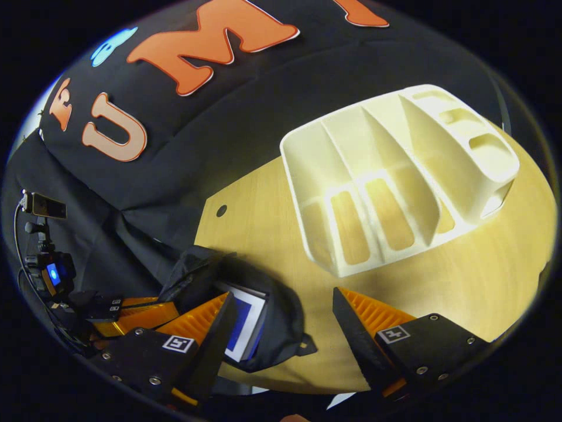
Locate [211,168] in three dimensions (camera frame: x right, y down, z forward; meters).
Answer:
(-0.262, -0.185, 0.661)

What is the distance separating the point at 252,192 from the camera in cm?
62.1

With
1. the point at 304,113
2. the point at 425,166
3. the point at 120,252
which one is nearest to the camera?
the point at 425,166

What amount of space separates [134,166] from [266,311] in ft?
2.459

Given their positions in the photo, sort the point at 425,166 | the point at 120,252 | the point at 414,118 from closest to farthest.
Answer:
the point at 414,118
the point at 425,166
the point at 120,252

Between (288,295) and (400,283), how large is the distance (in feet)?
0.686

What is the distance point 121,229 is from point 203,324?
1039mm

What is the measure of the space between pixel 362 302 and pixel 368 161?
34.3 cm

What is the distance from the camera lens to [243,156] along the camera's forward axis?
627mm

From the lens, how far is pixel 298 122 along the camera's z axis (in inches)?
20.00

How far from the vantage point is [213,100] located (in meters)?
0.401

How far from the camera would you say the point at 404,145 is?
307 millimetres

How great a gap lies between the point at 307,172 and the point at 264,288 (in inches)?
10.51

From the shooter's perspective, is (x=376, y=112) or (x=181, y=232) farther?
(x=181, y=232)

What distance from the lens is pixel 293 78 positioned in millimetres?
365

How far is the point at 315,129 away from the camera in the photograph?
0.982 ft

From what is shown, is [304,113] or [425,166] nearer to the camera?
[425,166]

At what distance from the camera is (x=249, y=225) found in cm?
53.0

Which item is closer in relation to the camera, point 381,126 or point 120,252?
point 381,126

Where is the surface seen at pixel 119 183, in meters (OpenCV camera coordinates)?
(-0.750, -0.156, 0.616)

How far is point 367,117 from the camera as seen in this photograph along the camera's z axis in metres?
0.267

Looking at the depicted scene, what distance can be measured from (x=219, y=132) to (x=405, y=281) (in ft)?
2.068

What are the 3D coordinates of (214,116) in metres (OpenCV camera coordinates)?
(-0.189, -0.310, 0.454)
